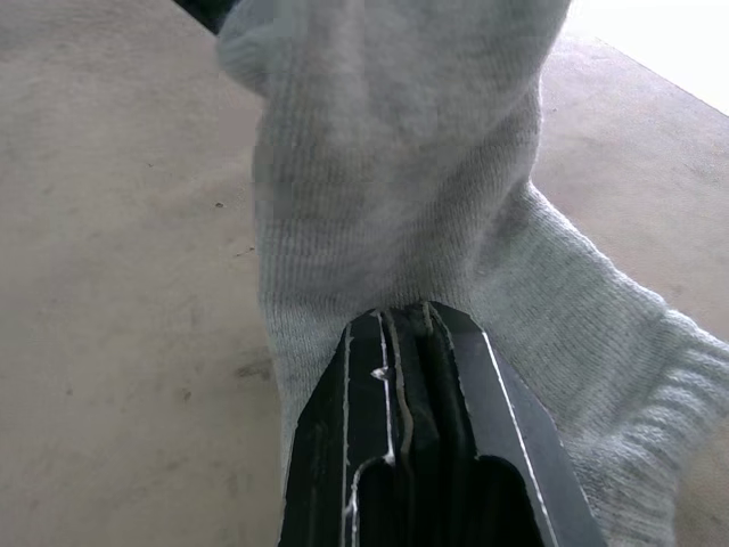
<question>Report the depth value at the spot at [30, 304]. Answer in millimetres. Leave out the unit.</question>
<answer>110</answer>
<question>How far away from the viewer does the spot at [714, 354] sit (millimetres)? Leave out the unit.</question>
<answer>87</answer>
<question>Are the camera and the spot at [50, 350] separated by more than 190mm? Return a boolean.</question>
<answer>False</answer>
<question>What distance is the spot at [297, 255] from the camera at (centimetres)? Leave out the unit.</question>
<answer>8.9</answer>
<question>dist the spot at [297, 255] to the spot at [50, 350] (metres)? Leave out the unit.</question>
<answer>0.066</answer>
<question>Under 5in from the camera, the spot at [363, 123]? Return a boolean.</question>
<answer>True</answer>
